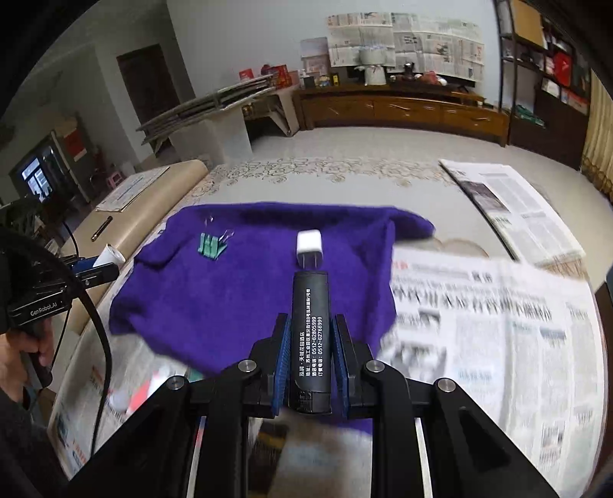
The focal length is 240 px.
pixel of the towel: (229,299)
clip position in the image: (210,245)
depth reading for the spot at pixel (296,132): 74 inches
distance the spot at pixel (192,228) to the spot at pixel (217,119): 47 inches
